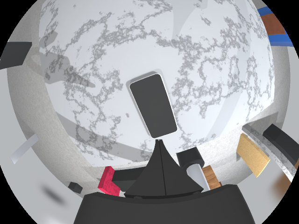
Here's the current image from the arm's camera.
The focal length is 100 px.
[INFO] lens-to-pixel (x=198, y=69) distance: 18.9 centimeters.
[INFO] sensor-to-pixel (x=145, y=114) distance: 22.1 centimeters.
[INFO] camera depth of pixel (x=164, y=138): 25.5 centimeters.
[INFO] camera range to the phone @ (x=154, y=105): 21.3 centimeters.
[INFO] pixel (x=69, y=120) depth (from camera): 24.0 centimeters.
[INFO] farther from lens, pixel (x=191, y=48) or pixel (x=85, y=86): Pixel (x=85, y=86).
